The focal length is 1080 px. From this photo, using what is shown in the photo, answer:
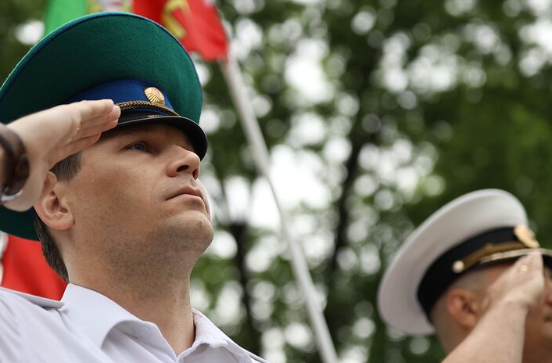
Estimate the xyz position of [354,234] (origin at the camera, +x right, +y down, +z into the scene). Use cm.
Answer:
(119, 80, 1644)

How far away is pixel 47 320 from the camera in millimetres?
2252

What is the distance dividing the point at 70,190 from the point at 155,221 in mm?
275

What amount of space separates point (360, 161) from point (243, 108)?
35.6ft

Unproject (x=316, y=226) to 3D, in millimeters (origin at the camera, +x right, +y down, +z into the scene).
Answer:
(616, 691, 16611)

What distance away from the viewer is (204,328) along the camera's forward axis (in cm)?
265

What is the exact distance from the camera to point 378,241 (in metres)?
16.3

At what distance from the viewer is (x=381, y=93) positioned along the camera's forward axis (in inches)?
637

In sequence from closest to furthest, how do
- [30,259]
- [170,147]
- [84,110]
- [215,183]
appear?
[84,110] < [170,147] < [30,259] < [215,183]

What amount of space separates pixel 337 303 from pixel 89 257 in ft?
43.3

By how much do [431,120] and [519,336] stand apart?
1331 centimetres

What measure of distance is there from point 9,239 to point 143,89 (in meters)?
2.71

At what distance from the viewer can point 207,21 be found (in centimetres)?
639

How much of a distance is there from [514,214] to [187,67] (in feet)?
5.89

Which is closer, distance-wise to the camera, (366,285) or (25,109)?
(25,109)

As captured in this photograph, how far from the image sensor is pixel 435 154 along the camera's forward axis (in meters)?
16.7

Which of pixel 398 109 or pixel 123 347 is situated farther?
pixel 398 109

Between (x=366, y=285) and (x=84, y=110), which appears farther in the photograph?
(x=366, y=285)

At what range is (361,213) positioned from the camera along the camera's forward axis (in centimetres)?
1664

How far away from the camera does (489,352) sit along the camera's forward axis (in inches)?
128

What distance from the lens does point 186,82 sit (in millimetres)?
2983

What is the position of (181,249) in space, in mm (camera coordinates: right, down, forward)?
(-228, 164, 2587)

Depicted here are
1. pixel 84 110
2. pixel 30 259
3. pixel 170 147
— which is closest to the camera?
pixel 84 110
